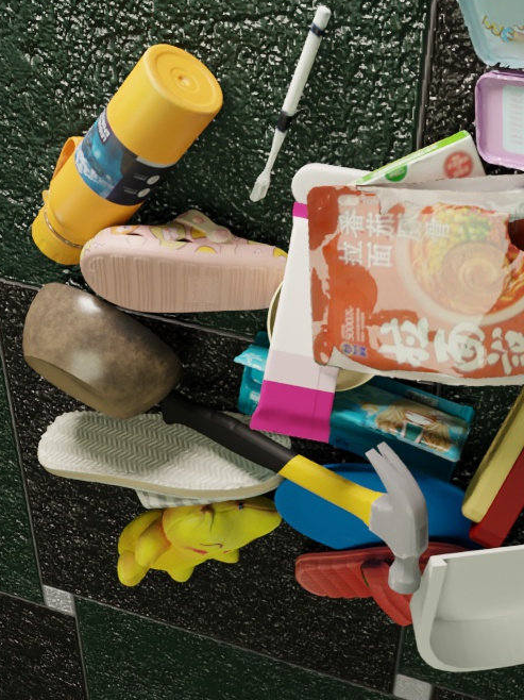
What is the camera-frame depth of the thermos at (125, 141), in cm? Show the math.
Edges: (200, 61), (37, 248)
True span across the view ≈ 22.3 cm
Apparent span = √((200 - 37)² + (248 - 61)²) = 248 px
Focal length ≈ 980 px
Distance from the camera = focal length × true span / apparent span = 980 × 22.3 / 248 = 88.1 cm
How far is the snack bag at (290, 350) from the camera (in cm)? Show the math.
Edges: (304, 208), (259, 430)
True span across the view ≈ 19.4 cm
Apparent span = √((304 - 259)² + (430 - 208)²) = 227 px
Distance from the camera = focal length × true span / apparent span = 980 × 19.4 / 227 = 83.8 cm
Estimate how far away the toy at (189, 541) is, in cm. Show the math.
Edges: (117, 544), (279, 525)
True span across the view ≈ 18.3 cm
Apparent span = √((279 - 117)² + (544 - 525)²) = 163 px
Distance from the camera = focal length × true span / apparent span = 980 × 18.3 / 163 = 110.0 cm
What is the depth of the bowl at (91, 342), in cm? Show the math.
Edges: (29, 307), (173, 389)
True span across the view ≈ 16.4 cm
Apparent span = √((173 - 29)² + (389 - 307)²) = 166 px
Distance from the camera = focal length × true span / apparent span = 980 × 16.4 / 166 = 96.8 cm
